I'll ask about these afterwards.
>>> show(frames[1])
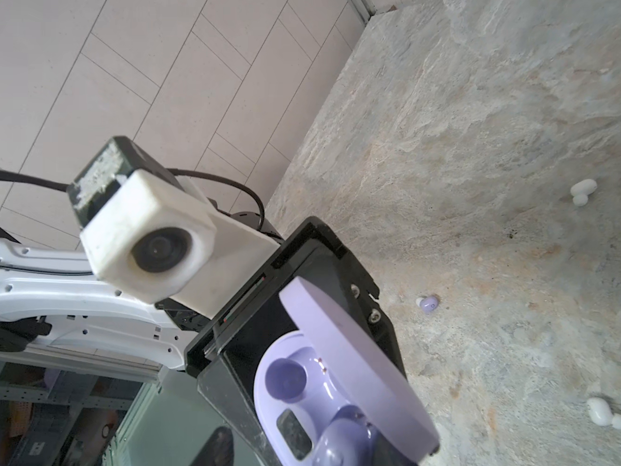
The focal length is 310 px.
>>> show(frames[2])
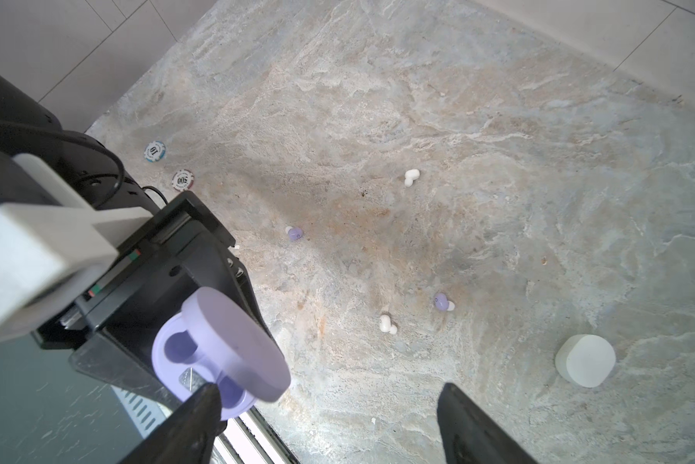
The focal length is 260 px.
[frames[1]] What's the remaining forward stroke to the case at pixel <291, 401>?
about 2.0 centimetres
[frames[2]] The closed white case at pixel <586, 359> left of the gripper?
no
